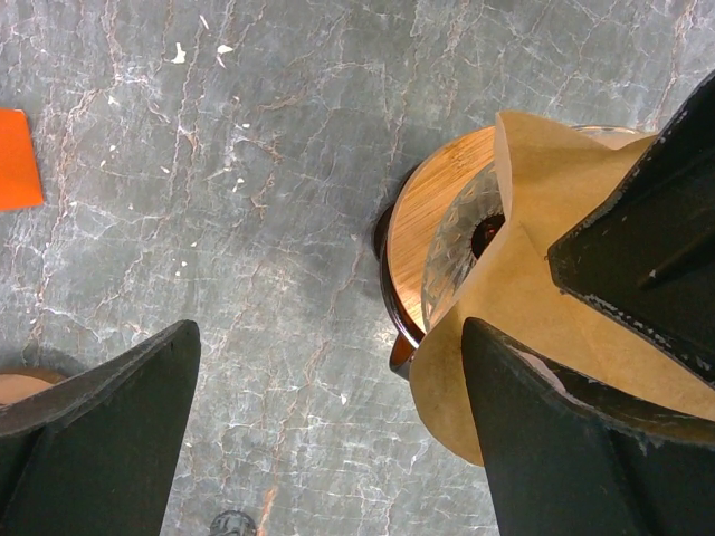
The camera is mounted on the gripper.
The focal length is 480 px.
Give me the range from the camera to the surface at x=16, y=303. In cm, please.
Roughly 28.5 centimeters.
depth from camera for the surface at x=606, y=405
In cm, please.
Roughly 8.3 centimeters.
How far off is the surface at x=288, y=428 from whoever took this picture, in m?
Roughly 0.315 meters.
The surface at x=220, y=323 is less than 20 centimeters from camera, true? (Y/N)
N.
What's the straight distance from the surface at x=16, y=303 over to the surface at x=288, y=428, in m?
Roughly 0.187 meters.
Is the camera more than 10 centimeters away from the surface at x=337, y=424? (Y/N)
Y.
